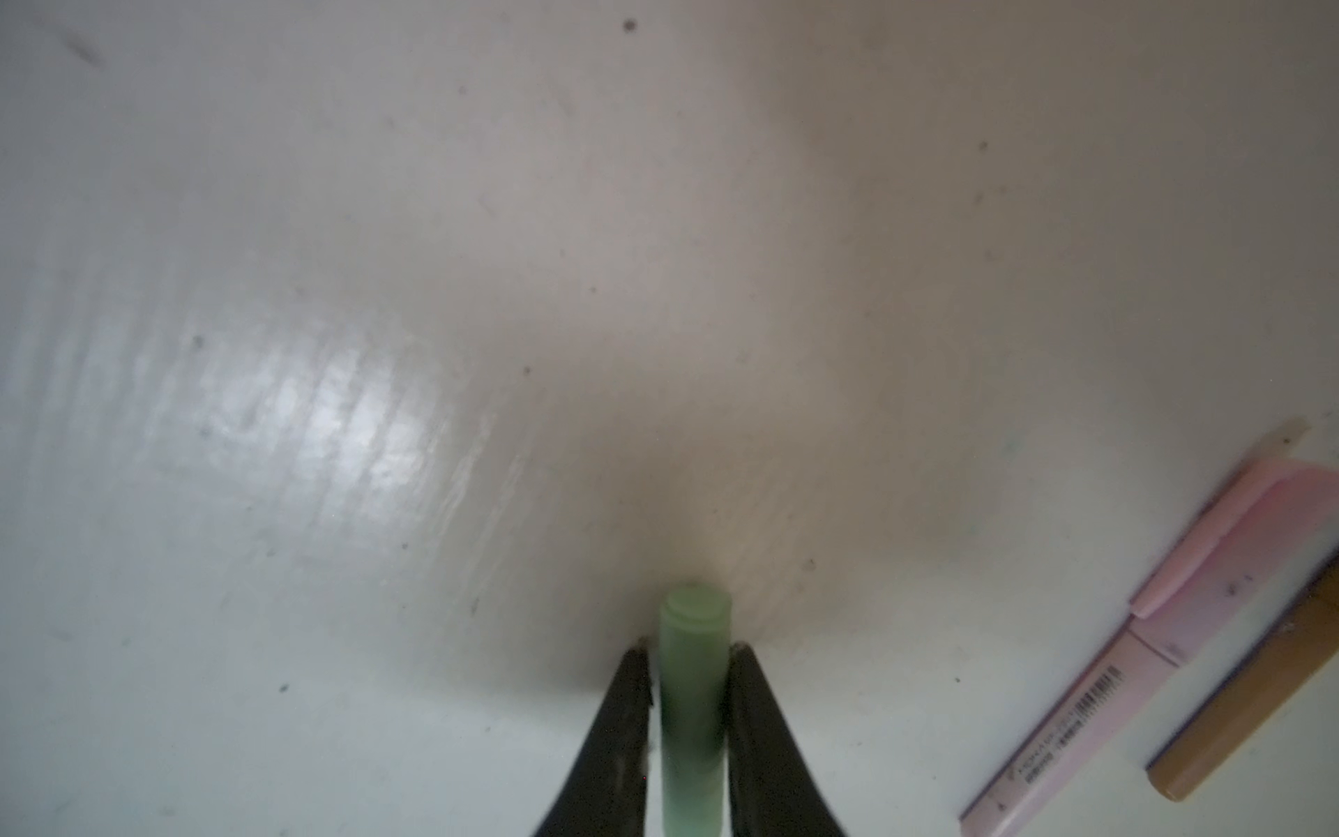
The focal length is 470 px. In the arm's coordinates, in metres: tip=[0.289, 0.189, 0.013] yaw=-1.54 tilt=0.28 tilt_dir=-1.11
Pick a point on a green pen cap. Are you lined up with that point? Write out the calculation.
Green pen cap: pixel (692, 696)
Going straight down, the gripper lands at: (681, 674)
Offset right in the image ≈ 0.000 m
Offset up in the image ≈ 0.004 m
Image right, in the arm's axes = (cos(yaw), sin(yaw)) = (cos(-1.54), sin(-1.54)) = (0.031, -1.000)
Image up, in the arm's axes = (-sin(yaw), cos(yaw)) = (1.000, 0.031)
Move = offset right * image right + offset up * image up = 0.000 * (0.031, -1.000) + 0.004 * (1.000, 0.031) = (0.004, 0.000) m
New position = tip + move = (0.289, 0.189) + (0.004, 0.000) = (0.293, 0.189) m
Length of the move = sqrt(0.004^2 + 0.000^2) = 0.004 m
Lined up (within 0.02 m)? 0.004 < 0.02, so yes
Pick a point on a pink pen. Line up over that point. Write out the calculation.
Pink pen: pixel (1160, 653)
Going straight down, the gripper lands at: (681, 674)
Offset right in the image ≈ 0.129 m
Offset up in the image ≈ -0.021 m, ignoring height (the point only appears above the landing spot because of the viewpoint)
Image right, in the arm's axes = (cos(yaw), sin(yaw)) = (cos(-1.54), sin(-1.54)) = (0.031, -1.000)
Image up, in the arm's axes = (-sin(yaw), cos(yaw)) = (1.000, 0.031)
Move = offset right * image right + offset up * image up = 0.129 * (0.031, -1.000) + (-0.021) * (1.000, 0.031) = (-0.017, -0.130) m
New position = tip + move = (0.289, 0.189) + (-0.017, -0.130) = (0.272, 0.059) m
Length of the move = sqrt((-0.017)^2 + (-0.130)^2) = 0.131 m
Lined up to begin with (within 0.02 m)? 0.131 >= 0.02, so no
